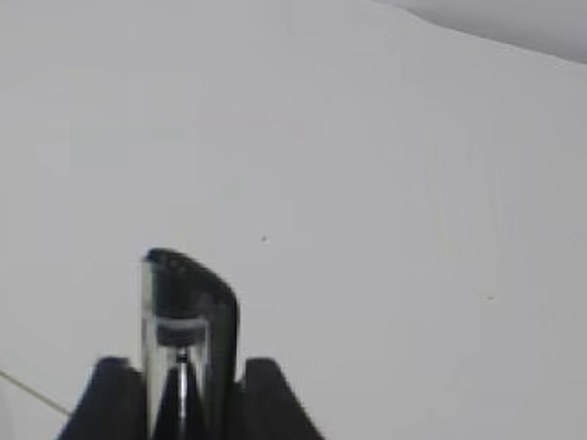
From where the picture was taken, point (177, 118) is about 0.62 metres away.
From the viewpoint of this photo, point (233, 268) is 0.47 metres away.
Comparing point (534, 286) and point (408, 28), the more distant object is point (408, 28).
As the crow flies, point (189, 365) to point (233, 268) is 0.36 metres.
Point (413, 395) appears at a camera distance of 0.40 metres.
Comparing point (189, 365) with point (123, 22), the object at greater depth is point (123, 22).
